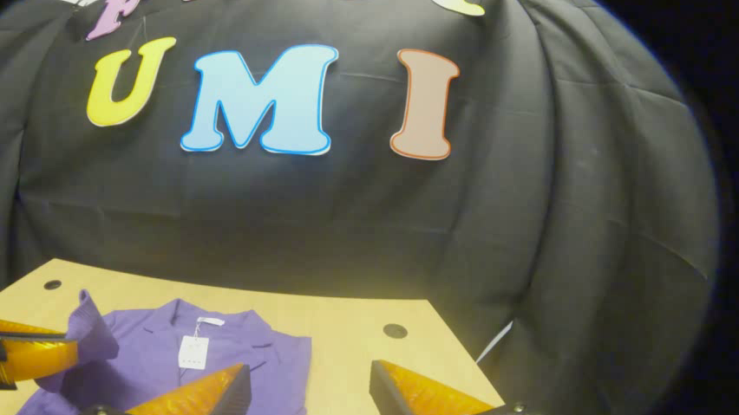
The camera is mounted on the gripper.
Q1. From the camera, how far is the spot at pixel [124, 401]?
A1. approximately 0.162 meters

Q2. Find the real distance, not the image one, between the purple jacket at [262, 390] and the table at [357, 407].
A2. approximately 0.136 meters

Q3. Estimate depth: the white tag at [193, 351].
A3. approximately 0.324 meters

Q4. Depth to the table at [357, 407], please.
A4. approximately 0.292 meters

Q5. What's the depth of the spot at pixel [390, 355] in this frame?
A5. approximately 0.427 meters

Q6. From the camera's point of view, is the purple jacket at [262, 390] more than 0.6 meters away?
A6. no

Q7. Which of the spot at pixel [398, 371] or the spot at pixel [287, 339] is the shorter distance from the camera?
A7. the spot at pixel [398, 371]

